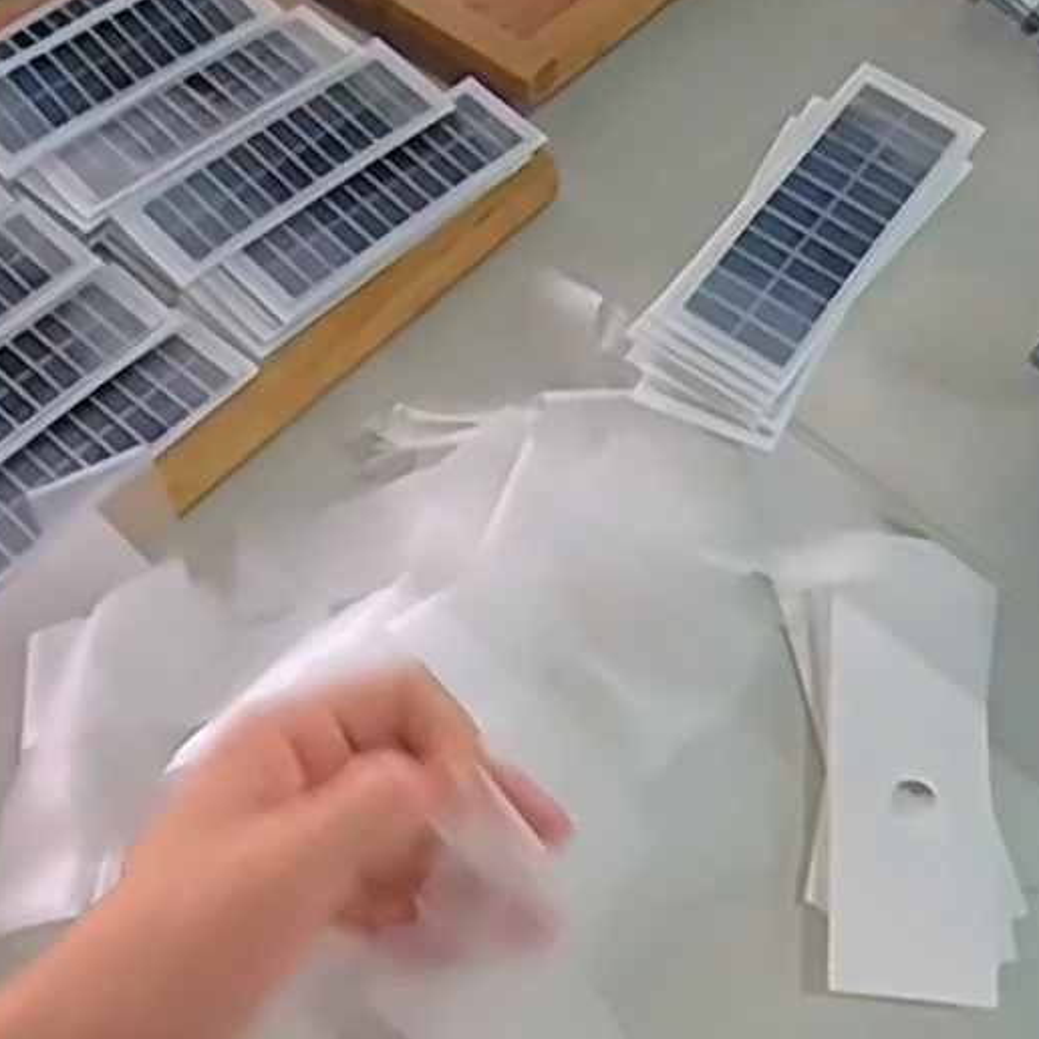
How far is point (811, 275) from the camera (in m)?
0.485
